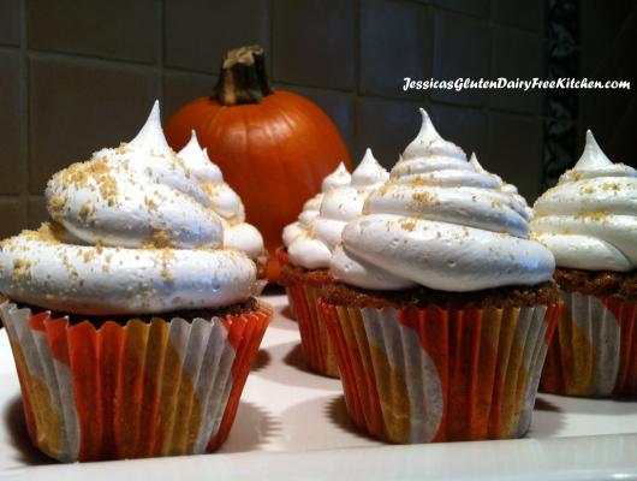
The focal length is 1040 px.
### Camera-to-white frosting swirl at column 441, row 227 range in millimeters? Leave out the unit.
296

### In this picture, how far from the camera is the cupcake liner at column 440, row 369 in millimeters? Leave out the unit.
300

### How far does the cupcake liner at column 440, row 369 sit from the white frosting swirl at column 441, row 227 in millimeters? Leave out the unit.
41

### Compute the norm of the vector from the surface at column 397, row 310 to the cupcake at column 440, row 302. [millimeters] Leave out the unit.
12

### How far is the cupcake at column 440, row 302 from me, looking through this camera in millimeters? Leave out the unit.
296

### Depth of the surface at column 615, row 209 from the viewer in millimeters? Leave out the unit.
338

